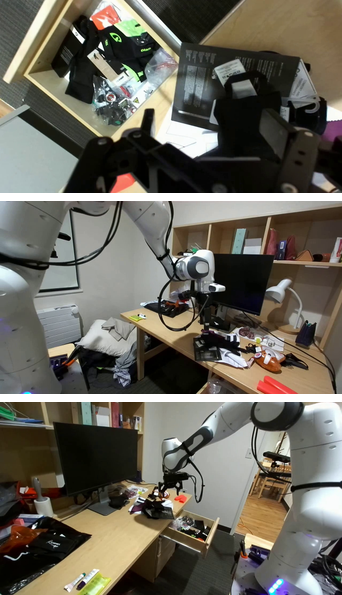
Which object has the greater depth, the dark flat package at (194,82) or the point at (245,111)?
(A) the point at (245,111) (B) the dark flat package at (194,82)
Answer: (B) the dark flat package at (194,82)
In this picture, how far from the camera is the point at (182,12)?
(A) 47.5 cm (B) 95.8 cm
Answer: (B) 95.8 cm
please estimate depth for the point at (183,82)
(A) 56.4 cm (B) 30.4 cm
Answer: (B) 30.4 cm
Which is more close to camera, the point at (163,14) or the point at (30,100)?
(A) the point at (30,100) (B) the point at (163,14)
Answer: (B) the point at (163,14)
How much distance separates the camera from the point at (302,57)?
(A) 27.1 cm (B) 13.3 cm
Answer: (A) 27.1 cm
